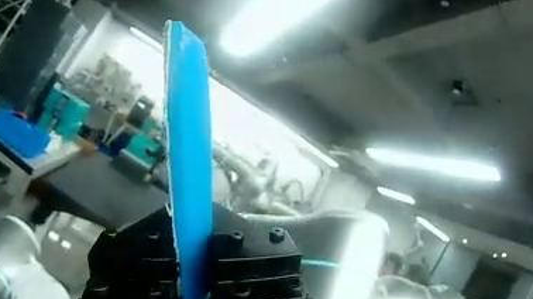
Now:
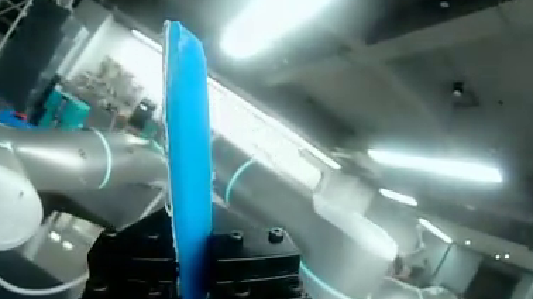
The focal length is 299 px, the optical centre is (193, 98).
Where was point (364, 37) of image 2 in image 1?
[365, 35]
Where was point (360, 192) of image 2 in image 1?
[357, 191]
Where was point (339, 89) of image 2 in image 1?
[338, 87]
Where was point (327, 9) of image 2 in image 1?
[328, 7]
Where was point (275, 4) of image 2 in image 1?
[275, 2]
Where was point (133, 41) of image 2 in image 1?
[131, 38]
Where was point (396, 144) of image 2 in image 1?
[395, 142]
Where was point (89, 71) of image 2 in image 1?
[87, 68]
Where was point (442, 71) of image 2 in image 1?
[441, 69]
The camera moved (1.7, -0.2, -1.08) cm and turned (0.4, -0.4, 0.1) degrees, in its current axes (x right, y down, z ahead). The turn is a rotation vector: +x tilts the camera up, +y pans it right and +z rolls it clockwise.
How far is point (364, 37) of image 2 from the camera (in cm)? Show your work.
Match in image 1: (365, 35)
Lens distortion: too large to triangulate
Estimated depth ≈ 289.3 cm
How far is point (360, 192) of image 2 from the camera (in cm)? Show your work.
Match in image 1: (357, 191)
Lens distortion: too large to triangulate
Estimated depth ≈ 505.9 cm
